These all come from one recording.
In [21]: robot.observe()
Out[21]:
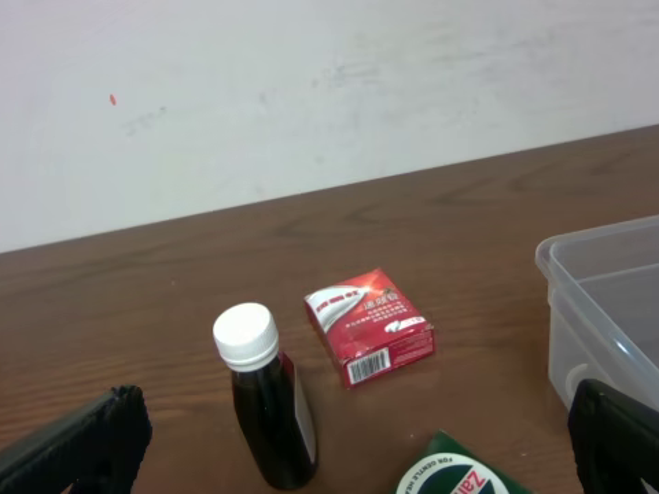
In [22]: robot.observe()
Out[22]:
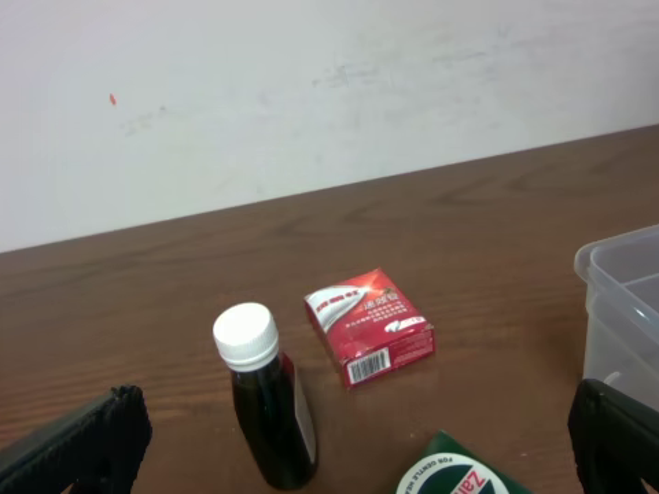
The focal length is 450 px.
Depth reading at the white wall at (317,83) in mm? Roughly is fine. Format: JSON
{"value_mm": 549}
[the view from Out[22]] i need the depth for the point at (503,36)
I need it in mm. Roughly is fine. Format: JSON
{"value_mm": 536}
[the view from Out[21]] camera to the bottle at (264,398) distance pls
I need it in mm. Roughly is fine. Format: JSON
{"value_mm": 229}
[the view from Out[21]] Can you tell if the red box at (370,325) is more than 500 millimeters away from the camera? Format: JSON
{"value": false}
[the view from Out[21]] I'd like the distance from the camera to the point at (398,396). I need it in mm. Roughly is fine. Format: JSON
{"value_mm": 302}
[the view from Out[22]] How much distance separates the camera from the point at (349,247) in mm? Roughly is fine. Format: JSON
{"value_mm": 479}
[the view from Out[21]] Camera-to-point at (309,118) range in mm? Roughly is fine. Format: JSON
{"value_mm": 570}
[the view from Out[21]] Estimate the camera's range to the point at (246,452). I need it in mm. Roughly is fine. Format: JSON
{"value_mm": 288}
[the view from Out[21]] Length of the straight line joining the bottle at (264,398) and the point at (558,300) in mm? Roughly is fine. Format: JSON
{"value_mm": 163}
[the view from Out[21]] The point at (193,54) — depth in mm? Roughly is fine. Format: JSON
{"value_mm": 523}
